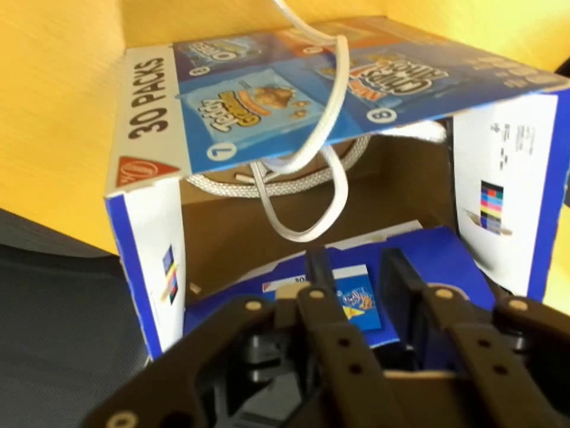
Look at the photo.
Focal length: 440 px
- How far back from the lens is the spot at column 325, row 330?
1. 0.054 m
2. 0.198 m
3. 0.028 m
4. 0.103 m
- 4. 0.103 m
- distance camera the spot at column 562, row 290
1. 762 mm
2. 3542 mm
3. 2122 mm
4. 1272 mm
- 1. 762 mm
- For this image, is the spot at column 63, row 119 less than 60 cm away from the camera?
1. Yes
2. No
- 1. Yes
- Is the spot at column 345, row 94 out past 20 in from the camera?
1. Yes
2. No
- 2. No
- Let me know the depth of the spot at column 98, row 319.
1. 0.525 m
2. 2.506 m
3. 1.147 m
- 1. 0.525 m
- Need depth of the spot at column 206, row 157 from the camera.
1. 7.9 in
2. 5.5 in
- 1. 7.9 in
